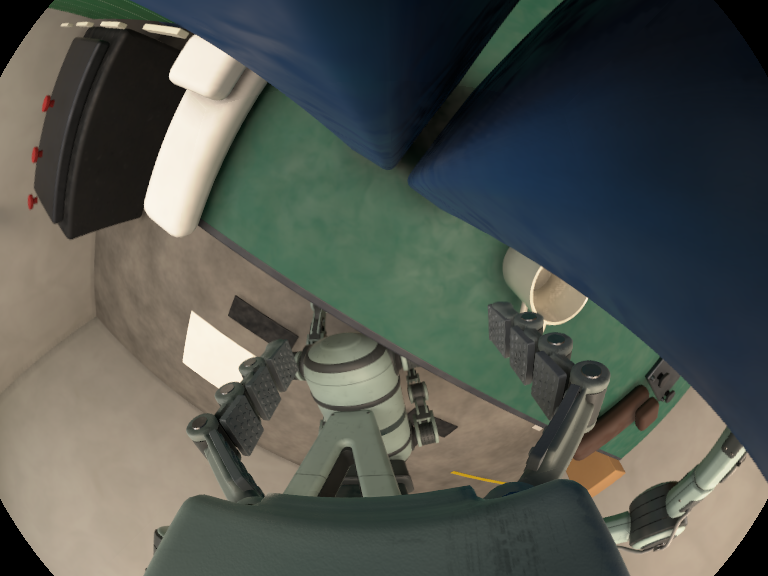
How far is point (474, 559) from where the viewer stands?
2.1cm

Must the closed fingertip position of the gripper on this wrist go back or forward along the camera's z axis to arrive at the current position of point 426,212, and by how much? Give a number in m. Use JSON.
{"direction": "forward", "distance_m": 0.180}

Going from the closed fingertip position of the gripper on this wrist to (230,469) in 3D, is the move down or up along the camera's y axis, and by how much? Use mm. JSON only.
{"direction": "down", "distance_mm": 25}

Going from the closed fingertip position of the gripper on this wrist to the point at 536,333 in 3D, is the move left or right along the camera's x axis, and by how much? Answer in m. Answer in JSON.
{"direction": "right", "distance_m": 0.064}

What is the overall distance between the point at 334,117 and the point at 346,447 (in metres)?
0.643

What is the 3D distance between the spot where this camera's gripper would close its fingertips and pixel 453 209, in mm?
101

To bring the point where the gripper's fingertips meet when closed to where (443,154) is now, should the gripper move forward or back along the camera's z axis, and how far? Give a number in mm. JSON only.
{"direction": "back", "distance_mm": 55}

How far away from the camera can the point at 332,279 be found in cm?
36.6

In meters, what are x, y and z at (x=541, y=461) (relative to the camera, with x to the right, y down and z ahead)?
(0.039, 0.043, 0.047)

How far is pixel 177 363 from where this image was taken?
4.760 feet

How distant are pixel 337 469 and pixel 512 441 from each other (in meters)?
1.730

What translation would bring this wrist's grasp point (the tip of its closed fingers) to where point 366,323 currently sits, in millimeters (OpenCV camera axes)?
(-28, 23, 244)

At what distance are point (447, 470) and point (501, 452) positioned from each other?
463 mm

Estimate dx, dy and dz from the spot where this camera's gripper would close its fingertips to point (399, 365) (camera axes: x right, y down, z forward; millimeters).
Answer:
(39, 176, 535)

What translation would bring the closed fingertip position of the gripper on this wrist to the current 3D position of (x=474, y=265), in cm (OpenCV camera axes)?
(12.3, -6.1, 20.5)

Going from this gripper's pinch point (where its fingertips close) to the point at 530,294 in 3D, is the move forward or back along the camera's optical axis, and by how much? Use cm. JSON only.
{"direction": "forward", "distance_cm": 11.6}

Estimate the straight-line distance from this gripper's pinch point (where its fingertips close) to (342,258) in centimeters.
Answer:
22.6

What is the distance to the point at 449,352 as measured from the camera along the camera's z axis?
406mm

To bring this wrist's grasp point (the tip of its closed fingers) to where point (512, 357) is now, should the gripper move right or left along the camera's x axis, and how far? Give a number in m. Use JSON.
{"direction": "right", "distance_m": 0.058}

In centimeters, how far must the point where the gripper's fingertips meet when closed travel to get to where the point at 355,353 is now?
49.9
